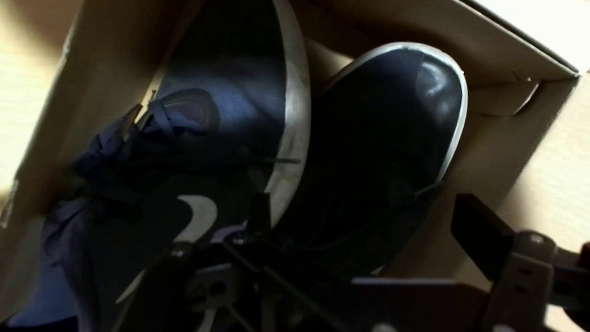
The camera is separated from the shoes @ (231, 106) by 21 centimeters.
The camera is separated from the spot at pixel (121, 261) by 18 centimeters.
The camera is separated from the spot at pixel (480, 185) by 21 centimeters.
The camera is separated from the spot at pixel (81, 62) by 16 centimeters.
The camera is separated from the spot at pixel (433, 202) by 22 centimeters.
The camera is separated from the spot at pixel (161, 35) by 24 centimeters.
